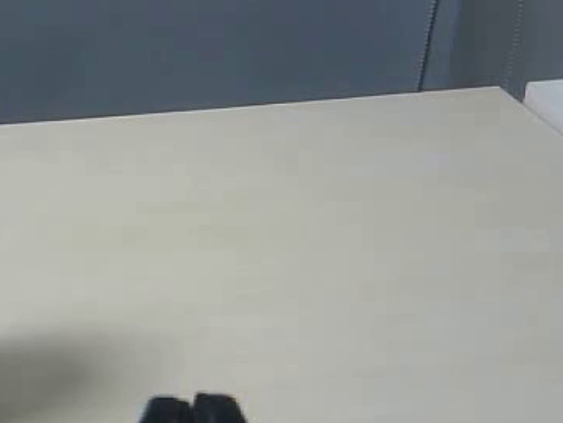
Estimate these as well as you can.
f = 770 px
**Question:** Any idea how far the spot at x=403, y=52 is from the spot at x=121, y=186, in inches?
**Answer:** 18.9

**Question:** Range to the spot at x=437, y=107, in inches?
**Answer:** 27.5

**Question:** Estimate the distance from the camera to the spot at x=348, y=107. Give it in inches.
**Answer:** 27.4

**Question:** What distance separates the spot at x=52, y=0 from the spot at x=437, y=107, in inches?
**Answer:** 16.4

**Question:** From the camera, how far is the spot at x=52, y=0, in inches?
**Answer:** 32.0

